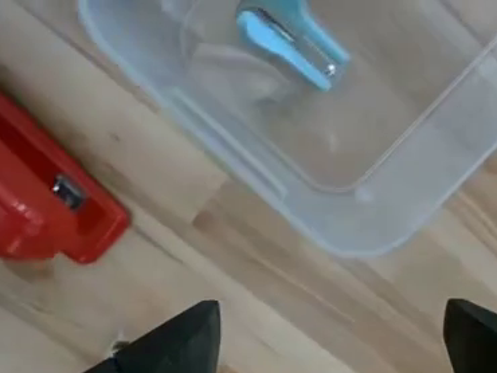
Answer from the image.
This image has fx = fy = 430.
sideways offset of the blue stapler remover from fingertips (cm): 1.9 left
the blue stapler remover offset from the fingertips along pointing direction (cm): 12.0
